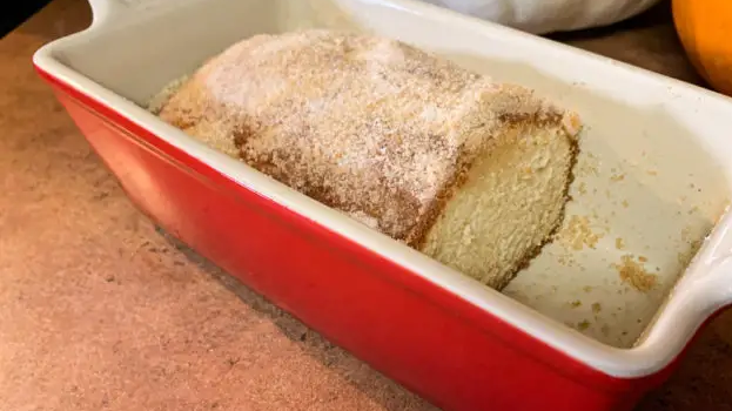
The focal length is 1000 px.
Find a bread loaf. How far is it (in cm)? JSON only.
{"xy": [391, 142], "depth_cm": 33.7}
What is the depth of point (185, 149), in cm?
31.1
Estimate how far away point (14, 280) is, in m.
0.366
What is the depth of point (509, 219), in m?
0.355
